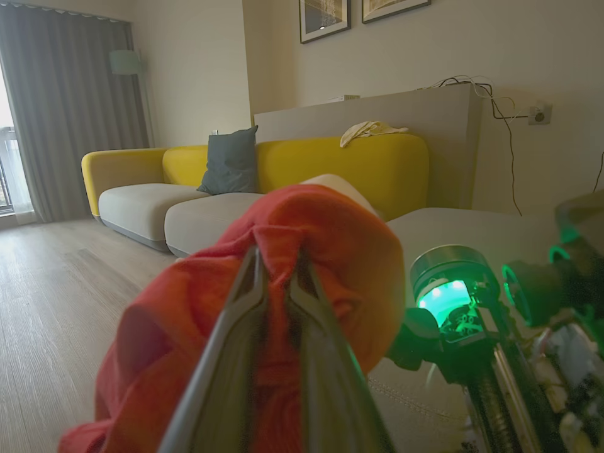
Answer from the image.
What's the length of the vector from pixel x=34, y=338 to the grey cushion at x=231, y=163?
1.25 meters
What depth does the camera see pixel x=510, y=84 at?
Maybe 1.40 meters.
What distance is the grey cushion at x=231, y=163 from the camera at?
It's roughly 1.85 meters from the lens.
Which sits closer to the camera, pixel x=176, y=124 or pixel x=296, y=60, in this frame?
It looks like pixel x=296, y=60 is nearer.
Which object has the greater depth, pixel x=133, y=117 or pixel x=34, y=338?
Looks like pixel x=133, y=117.
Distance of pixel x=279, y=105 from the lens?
Roughly 2.39 meters.
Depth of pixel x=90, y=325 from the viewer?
That's 1.16 meters.
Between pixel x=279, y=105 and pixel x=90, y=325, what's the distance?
Somewhere around 1.93 meters.
